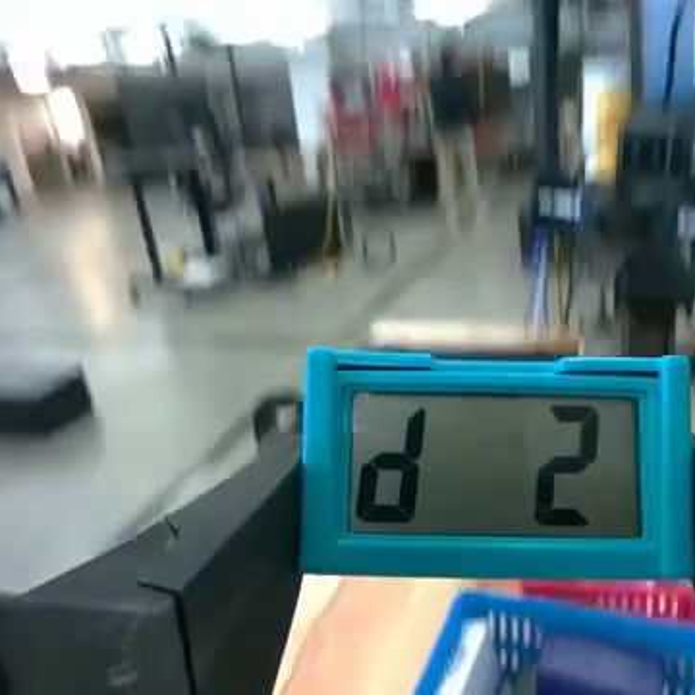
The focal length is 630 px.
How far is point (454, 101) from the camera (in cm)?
466.1
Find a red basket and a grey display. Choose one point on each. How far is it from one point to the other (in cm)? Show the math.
Red basket: at (655, 599), depth: about 36.7 cm
Grey display: at (472, 464), depth: about 9.5 cm
Offset in the image plane: about 17.8 cm
Depth offset = 36.7 - 9.5 = 27.2 cm
Total distance = sqrt(offset in the image plane^2 + depth offset^2) = sqrt(17.8^2 + 27.2^2) = 32.5 cm
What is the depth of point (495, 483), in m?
0.095
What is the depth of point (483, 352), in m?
0.830
